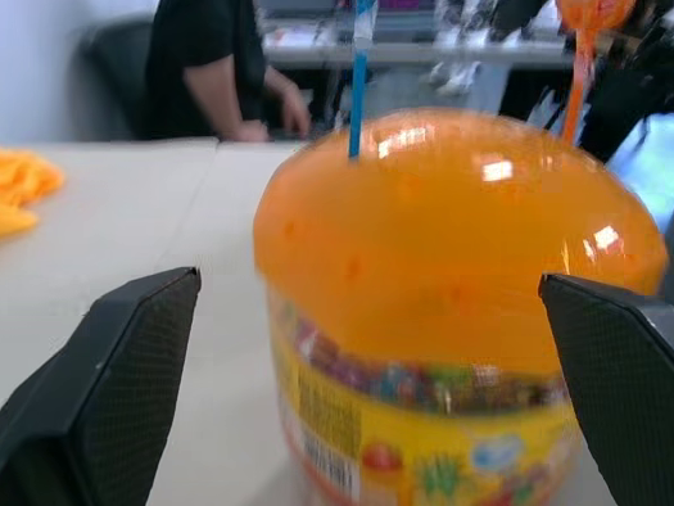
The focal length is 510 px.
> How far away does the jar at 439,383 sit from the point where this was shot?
13.7 cm
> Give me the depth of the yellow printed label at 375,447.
15.6 cm
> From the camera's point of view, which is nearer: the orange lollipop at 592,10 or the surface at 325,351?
The surface at 325,351
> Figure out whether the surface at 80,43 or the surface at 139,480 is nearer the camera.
The surface at 139,480
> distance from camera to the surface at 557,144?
17.5 cm
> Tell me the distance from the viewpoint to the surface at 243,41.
97.6 cm
